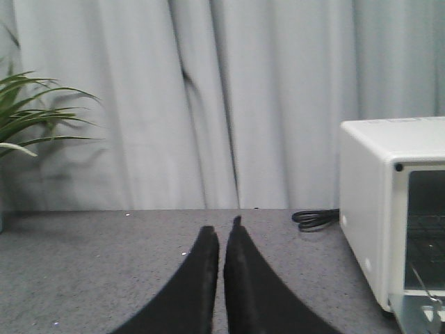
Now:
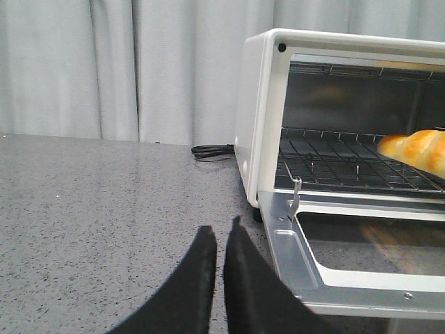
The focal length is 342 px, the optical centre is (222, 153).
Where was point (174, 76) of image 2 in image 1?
[267, 146]
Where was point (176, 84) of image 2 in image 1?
[270, 153]
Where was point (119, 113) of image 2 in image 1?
[220, 184]
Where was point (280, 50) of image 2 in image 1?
[397, 170]
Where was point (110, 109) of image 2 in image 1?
[211, 181]
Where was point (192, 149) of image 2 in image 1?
[293, 216]
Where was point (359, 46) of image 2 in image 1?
out of view
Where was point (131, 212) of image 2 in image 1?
hidden
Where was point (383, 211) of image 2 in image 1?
out of view
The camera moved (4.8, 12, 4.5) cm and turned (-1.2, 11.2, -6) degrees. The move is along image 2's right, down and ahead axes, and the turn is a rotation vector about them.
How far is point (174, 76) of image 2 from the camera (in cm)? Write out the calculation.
Match in image 1: (267, 146)
Lens distortion: small
Without the rotation = (267, 146) rotated by (1.2, -11.2, 6) degrees = (201, 140)
Parallax in y = 140 − 76 = 64 px
Pixels from centre = 140 − 153 = -13 px
Depth = (focal length × move down − pixels from centre × move ahead) ÷ parallax = (342 × 12 − (-13) × 4.5) ÷ 64 = (4104 − (-58.5)) ÷ 64 = 4162.5 ÷ 64 = 65.0 cm
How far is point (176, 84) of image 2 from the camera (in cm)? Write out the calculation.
Match in image 1: (270, 153)
Lens distortion: small
Without the rotation = (270, 153) rotated by (1.2, -11.2, 6) degrees = (203, 147)
Parallax in y = 147 − 84 = 63 px
Pixels from centre = 147 − 153 = -6 px
Depth = (focal length × move down − pixels from centre × move ahead) ÷ parallax = (342 × 12 − (-6) × 4.5) ÷ 63 = (4104 − (-27)) ÷ 63 = 4131 ÷ 63 = 65.6 cm
